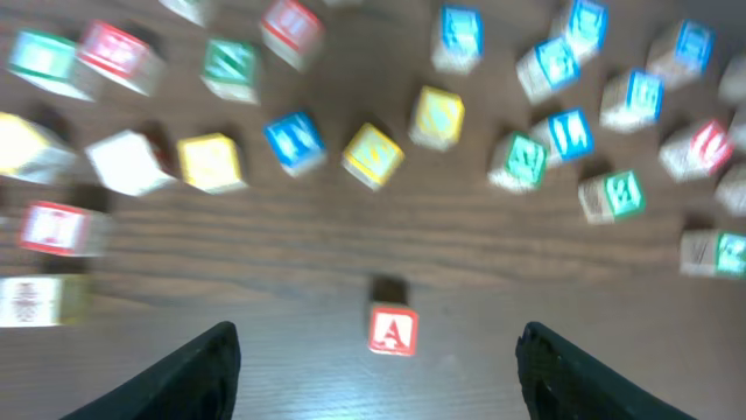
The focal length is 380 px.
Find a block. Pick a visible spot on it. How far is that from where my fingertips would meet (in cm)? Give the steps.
Where the fingertips would meet: at (371, 344), depth ≈ 9.5 cm
Block: at (374, 155), depth ≈ 26.2 cm
Ahead = object depth - fingertip depth = 26.2 - 9.5 = 16.7 cm
Right of the fingertips ≈ 0.0 cm
Down from the fingertips ≈ -7.1 cm
Distance = √(ahead² + right² + down²) = √(16.7² + 0.0² + (-7.1)²) = 18.1 cm
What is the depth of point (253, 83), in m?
0.272
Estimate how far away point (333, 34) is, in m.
0.299
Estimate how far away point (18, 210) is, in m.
0.257
